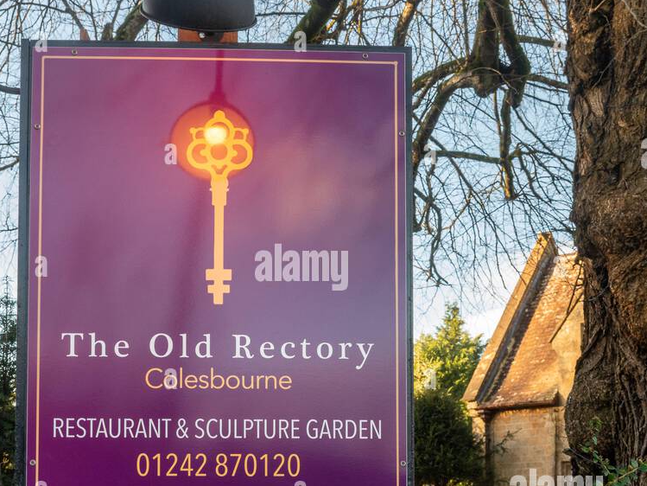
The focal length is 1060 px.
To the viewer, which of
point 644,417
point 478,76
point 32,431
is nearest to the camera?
point 32,431

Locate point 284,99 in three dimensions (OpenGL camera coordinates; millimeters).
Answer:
(-170, 625, -4673)

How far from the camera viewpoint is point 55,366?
4392mm

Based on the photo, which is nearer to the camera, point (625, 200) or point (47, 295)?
point (47, 295)

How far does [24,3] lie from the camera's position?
29.1 feet

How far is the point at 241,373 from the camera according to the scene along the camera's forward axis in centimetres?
447

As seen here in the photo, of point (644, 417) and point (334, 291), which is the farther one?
point (644, 417)

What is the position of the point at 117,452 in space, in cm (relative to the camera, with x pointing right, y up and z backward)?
(-86, -87, -435)

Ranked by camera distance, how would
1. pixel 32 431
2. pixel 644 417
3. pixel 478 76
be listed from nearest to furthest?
pixel 32 431, pixel 644 417, pixel 478 76

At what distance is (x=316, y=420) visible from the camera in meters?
4.44

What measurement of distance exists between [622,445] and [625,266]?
3.13ft

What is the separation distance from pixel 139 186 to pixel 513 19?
6.34m

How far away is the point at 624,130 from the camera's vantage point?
18.9ft

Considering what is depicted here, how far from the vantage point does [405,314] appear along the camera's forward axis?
14.9ft

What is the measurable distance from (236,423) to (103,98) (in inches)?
59.7

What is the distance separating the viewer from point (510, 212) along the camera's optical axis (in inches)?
431

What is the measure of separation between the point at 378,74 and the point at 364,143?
32cm

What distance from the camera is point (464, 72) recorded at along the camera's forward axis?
10.2 m

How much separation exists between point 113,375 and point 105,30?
537 centimetres

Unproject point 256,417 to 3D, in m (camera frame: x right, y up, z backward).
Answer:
(-0.28, -0.73, -4.42)

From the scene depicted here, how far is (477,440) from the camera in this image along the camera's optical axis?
1150 inches

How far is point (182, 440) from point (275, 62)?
168cm
